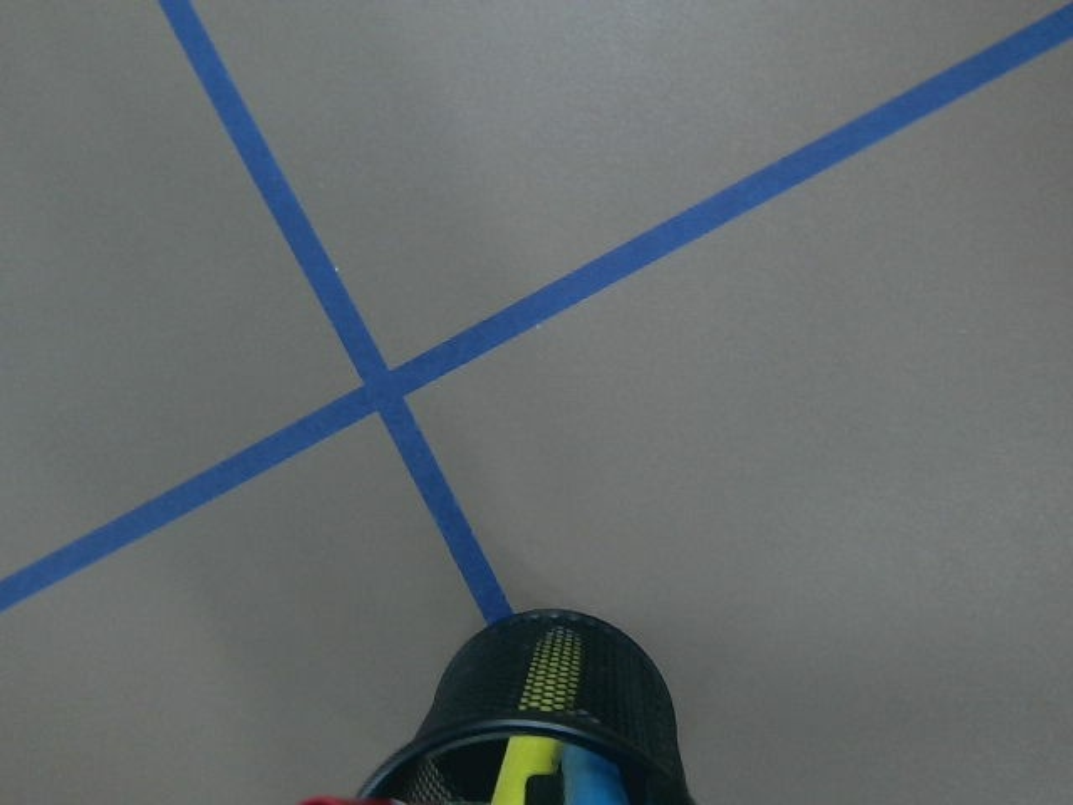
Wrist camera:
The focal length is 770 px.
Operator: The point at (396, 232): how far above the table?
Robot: Around 0.0 centimeters
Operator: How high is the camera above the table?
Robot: Around 25.8 centimeters
